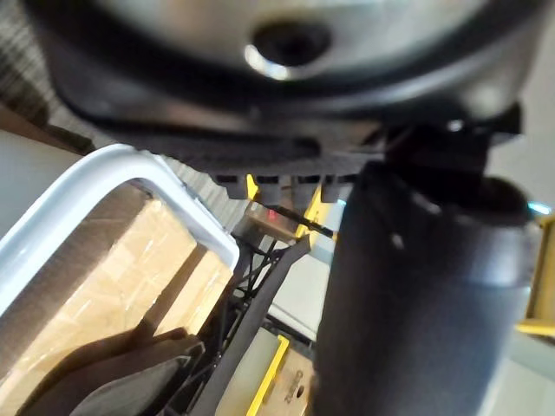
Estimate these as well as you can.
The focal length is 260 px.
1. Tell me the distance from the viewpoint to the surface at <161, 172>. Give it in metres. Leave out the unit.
0.275
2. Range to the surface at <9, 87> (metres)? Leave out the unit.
0.546
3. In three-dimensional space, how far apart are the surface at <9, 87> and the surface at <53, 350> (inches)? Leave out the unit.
25.9
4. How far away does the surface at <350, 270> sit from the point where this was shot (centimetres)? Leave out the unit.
5.7
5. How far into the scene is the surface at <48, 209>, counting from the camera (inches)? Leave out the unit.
7.3
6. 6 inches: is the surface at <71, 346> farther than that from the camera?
Yes
